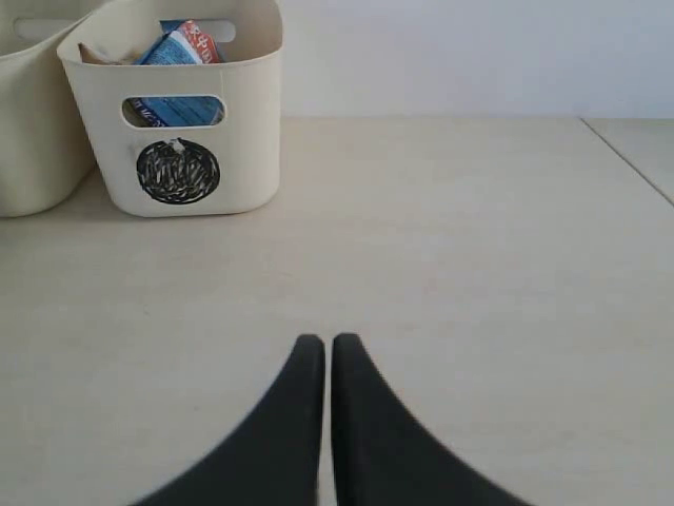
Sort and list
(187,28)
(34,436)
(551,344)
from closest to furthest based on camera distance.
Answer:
(34,436)
(551,344)
(187,28)

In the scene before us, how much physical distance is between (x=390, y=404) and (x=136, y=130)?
379mm

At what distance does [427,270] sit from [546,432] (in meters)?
0.152

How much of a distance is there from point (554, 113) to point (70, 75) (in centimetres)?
55.1

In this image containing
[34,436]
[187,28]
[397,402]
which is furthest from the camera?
[187,28]

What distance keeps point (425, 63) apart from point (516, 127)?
140 mm

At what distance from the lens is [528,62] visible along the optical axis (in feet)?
2.048

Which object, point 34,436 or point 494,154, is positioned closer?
point 34,436

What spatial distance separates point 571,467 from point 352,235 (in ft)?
0.789

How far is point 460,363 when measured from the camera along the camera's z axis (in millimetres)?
340

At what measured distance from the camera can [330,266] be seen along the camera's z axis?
1.379 feet

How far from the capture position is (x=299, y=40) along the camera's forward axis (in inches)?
23.82

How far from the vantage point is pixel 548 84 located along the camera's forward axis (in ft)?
2.104

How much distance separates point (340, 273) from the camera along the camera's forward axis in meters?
0.413

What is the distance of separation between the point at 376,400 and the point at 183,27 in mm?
436

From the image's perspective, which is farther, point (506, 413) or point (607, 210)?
point (607, 210)

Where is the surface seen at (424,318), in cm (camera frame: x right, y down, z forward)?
(6.4, 6.3, 37.3)

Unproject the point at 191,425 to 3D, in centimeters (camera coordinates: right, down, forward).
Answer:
(-8.3, 11.2, 30.0)

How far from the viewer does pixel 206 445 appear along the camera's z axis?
0.954 ft

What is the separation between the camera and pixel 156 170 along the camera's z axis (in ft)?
1.425

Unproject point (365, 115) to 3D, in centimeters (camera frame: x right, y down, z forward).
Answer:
(3.9, -14.8, 66.4)

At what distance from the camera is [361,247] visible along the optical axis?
17.41 inches

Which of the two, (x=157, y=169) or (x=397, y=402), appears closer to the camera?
(x=397, y=402)
